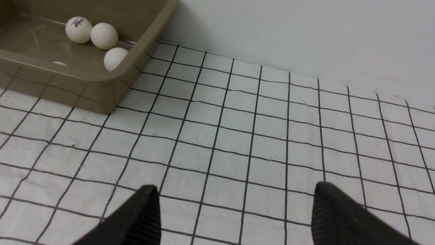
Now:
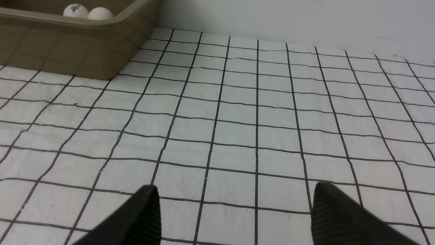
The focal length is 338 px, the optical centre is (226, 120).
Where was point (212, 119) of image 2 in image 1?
[204, 173]
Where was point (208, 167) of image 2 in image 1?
[194, 235]
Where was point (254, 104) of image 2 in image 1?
[247, 155]
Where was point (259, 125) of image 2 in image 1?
[249, 183]
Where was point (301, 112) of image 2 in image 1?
[291, 168]
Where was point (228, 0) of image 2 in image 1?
[235, 25]
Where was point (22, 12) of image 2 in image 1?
[22, 58]
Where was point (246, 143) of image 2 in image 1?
[233, 204]
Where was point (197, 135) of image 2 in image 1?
[187, 192]
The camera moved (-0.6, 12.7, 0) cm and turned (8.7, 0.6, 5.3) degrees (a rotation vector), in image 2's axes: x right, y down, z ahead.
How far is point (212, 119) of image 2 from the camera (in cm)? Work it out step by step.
Match in image 1: (204, 173)
Lens distortion: small
Corrected for the turn = (204, 173) rotated by (-8.7, -0.6, -5.3) degrees = (207, 229)
Disparity in y = 229 - 119 = 110 px
Pixels from centre = 229 - 120 = 109 px
Depth = (focal length * move down - pixels from centre * move ahead) / disparity = (338 * 12.7 - 109 * 0) / 110 = (4292.6 - 0) / 110 = 4292.6 / 110 = 39.0 cm
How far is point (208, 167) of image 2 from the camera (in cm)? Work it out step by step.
Match in image 1: (194, 235)
Lens distortion: small
Corrected for the turn = (194, 235) rotated by (-8.7, -0.6, -5.3) degrees = (202, 299)
Disparity in y = 299 - 167 = 132 px
Pixels from centre = 299 - 120 = 179 px
Depth = (focal length * move down - pixels from centre * move ahead) / disparity = (338 * 12.7 - 179 * 0) / 132 = (4292.6 - 0) / 132 = 4292.6 / 132 = 32.5 cm
